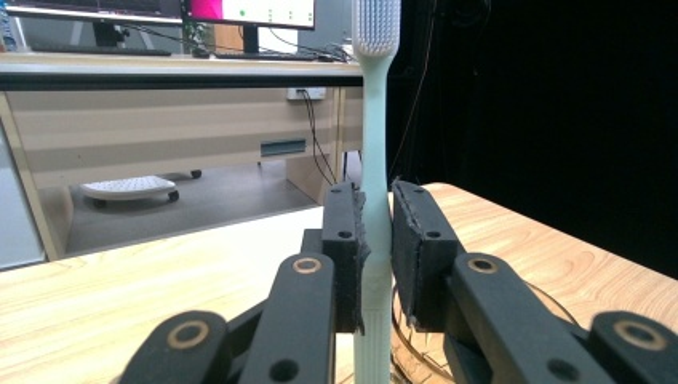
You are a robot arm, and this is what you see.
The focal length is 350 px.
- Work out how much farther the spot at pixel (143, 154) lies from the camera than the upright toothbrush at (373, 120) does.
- 48.1 in
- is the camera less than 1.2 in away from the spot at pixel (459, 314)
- No
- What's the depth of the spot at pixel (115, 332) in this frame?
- 10.0 in
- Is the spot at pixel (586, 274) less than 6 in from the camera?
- No
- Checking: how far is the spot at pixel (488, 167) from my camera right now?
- 56.1 in
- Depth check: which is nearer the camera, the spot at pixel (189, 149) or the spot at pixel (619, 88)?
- The spot at pixel (619, 88)
